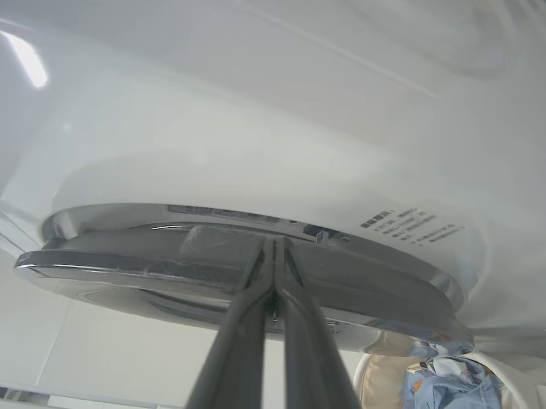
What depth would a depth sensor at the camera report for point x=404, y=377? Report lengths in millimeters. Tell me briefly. 523 millimetres.
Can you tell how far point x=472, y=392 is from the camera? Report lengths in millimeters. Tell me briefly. 364 millimetres, roughly.
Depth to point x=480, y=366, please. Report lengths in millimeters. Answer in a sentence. It's 389 millimetres away.
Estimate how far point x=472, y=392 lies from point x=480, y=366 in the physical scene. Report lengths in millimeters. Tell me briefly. Approximately 44 millimetres.
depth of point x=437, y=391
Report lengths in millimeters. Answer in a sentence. The depth is 393 millimetres.
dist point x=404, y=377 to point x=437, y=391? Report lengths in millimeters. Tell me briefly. About 144 millimetres, straight-line.
